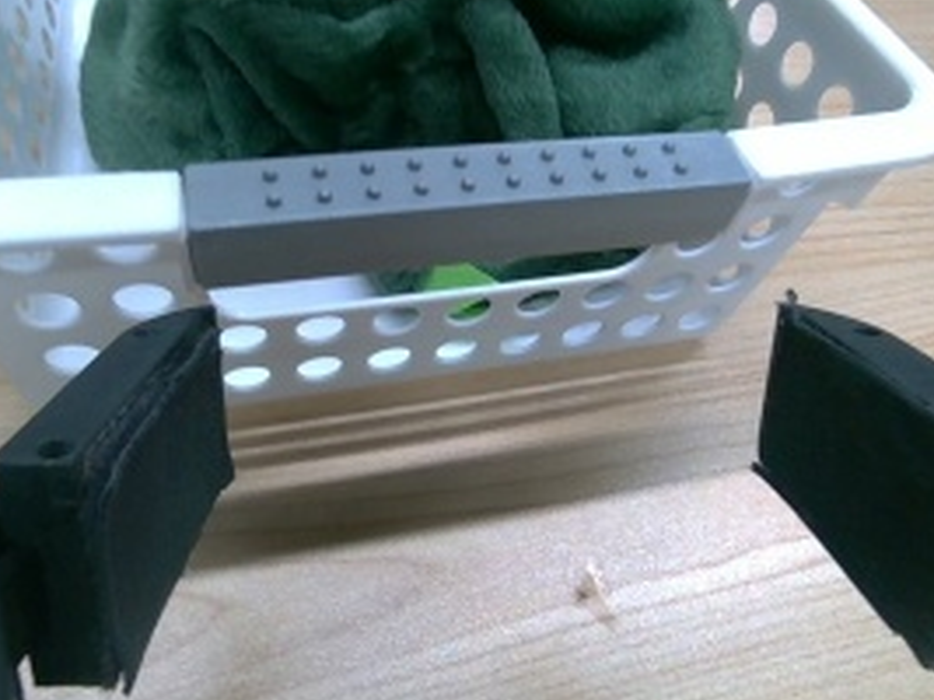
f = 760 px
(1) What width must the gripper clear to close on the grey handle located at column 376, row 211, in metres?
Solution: 0.016 metres
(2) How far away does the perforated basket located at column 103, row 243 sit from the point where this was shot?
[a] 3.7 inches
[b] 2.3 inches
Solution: [a]
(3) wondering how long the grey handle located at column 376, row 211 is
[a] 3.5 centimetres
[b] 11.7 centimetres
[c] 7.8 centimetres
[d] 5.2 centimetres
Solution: [c]
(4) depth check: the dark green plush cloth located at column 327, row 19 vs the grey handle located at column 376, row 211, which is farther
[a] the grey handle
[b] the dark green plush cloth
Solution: [b]
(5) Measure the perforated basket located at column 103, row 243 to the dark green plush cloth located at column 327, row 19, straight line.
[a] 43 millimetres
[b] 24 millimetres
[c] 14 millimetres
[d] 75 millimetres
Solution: [d]
